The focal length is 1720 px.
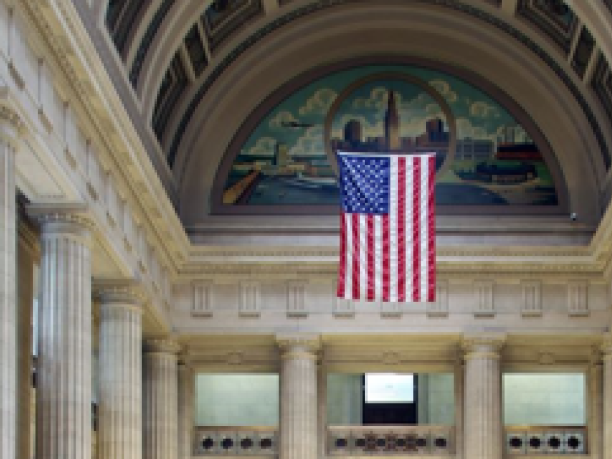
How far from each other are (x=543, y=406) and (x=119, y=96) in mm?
20825

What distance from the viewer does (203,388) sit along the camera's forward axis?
4965 cm

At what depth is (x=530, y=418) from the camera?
49.3 meters

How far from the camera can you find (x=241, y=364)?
44143 millimetres

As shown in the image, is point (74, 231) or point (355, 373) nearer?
point (74, 231)

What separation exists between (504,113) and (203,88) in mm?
7642

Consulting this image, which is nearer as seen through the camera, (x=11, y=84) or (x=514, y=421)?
(x=11, y=84)

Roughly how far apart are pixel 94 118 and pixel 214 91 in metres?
11.4

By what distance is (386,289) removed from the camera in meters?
35.6

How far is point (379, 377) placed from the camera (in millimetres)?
51081

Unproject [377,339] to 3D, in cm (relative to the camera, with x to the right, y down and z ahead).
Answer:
(179, 275, 4318)

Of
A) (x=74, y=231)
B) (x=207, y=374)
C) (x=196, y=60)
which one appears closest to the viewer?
(x=74, y=231)

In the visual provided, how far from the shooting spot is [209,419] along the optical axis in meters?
49.7

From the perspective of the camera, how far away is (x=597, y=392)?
4312 cm

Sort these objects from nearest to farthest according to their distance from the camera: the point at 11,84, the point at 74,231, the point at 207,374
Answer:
the point at 11,84, the point at 74,231, the point at 207,374

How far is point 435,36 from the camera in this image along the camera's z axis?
43.2 m

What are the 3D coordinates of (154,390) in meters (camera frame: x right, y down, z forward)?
(-3.67, 3.90, 41.87)

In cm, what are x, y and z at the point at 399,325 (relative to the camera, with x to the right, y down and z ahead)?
(231, 237, 4244)

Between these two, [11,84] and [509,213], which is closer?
[11,84]

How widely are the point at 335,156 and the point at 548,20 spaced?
664cm

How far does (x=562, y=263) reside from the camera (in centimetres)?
4149

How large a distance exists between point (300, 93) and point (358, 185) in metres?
9.57

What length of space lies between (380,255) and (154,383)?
907 cm
